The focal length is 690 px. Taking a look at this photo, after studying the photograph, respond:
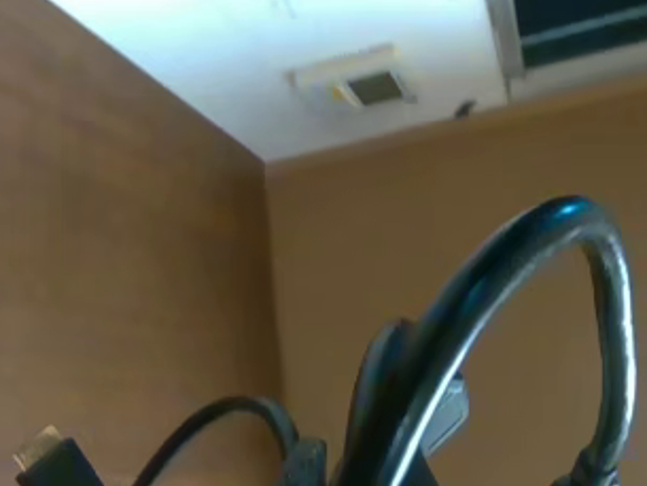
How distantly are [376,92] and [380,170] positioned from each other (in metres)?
0.186

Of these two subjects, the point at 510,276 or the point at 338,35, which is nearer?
the point at 510,276

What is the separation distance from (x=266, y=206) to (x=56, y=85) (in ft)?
1.464

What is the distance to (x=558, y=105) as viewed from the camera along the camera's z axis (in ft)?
3.039

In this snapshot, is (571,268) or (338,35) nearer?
(338,35)

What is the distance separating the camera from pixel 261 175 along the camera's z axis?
1028 millimetres

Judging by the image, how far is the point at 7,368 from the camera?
50.1cm

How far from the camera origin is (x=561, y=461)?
0.823 m

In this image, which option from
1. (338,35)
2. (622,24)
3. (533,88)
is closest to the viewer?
(338,35)

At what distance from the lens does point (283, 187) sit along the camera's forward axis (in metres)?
1.048

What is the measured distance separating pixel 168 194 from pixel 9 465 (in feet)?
1.129

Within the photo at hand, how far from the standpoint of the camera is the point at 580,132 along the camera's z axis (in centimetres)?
90.5

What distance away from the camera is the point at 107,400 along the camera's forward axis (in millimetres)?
597

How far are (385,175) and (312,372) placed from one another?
0.298 meters

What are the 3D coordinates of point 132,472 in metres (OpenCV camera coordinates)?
(-0.164, 0.198, 0.609)

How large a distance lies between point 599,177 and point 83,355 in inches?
25.98

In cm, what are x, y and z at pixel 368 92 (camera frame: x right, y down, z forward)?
(5.5, -18.1, 82.5)

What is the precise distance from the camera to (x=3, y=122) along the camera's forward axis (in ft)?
1.778

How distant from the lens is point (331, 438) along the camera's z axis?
3.066 feet

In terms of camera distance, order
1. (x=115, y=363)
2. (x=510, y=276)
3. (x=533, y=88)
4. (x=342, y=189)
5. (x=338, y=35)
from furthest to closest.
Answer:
1. (x=342, y=189)
2. (x=533, y=88)
3. (x=338, y=35)
4. (x=115, y=363)
5. (x=510, y=276)

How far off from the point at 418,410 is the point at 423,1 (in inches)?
26.18

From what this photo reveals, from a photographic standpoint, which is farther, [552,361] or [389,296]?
[389,296]

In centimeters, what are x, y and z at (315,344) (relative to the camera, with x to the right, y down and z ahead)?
(-1.0, 14.2, 97.2)
